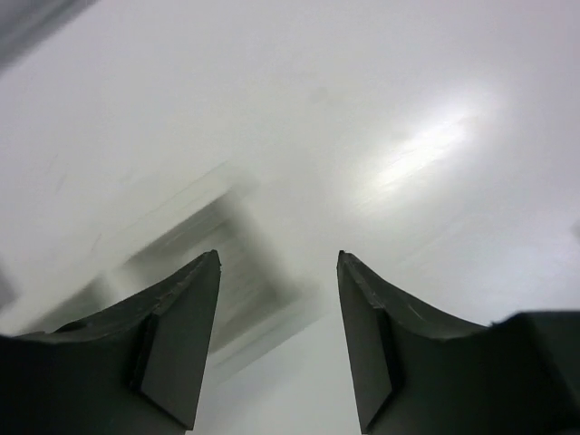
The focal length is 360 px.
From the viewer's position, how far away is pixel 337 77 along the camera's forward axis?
0.344 metres

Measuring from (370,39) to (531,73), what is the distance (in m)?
0.157

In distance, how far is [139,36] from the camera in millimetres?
358

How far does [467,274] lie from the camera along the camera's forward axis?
12.82 inches

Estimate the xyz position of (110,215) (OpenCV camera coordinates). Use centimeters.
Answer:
(-18.0, -0.3, 34.7)

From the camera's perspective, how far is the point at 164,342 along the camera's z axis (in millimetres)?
88

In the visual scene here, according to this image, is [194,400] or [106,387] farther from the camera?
[194,400]

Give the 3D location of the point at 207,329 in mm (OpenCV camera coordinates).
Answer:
(-32, 41, 131)

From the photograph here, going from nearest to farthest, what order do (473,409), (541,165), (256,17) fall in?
1. (473,409)
2. (541,165)
3. (256,17)

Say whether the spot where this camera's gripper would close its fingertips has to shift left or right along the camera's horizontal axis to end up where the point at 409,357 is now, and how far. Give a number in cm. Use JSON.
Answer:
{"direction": "right", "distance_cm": 2.7}

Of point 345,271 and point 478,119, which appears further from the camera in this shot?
point 478,119

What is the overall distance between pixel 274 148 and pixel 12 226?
0.274m

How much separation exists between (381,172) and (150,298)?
278 millimetres

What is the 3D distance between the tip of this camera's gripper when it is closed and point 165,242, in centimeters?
11.7

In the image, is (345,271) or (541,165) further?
(541,165)

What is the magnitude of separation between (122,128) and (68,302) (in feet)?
0.660

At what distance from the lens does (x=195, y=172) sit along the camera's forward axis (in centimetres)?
34.5

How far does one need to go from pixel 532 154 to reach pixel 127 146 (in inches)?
15.35

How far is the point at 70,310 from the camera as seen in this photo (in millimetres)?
223

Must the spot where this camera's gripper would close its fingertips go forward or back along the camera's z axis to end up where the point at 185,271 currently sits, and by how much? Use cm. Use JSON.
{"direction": "back", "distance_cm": 2.7}

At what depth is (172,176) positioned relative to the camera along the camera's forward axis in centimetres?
34.6

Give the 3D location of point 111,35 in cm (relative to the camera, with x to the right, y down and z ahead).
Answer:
(-18.7, -18.6, 35.9)

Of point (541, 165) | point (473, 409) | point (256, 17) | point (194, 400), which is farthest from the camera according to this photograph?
point (256, 17)

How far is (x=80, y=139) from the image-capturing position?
35.4 centimetres

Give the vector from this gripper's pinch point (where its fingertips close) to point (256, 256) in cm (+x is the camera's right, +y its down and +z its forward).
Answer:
(-2.6, 1.6, 17.0)

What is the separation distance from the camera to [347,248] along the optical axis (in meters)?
0.333
